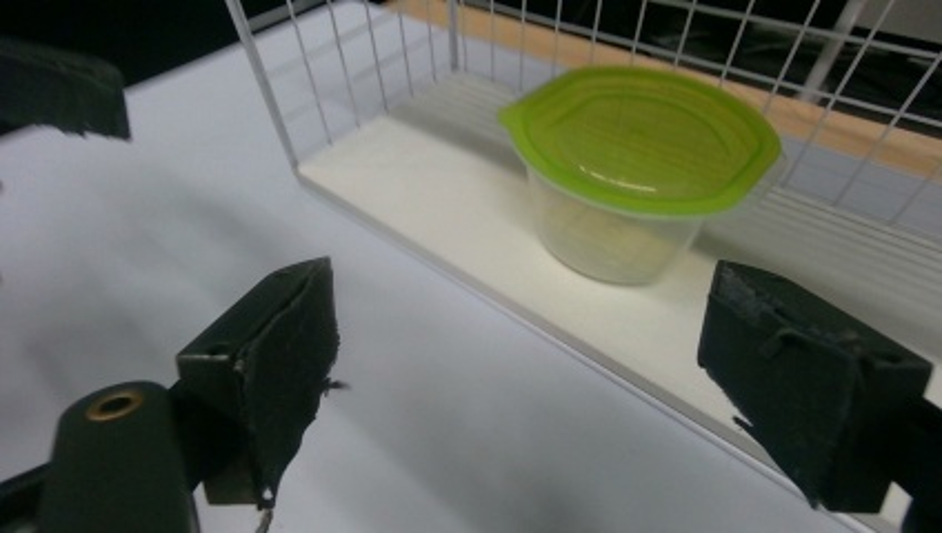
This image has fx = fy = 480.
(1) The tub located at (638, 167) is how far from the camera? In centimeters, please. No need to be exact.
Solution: 19 cm.
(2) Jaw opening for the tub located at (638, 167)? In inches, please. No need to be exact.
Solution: 4 in.
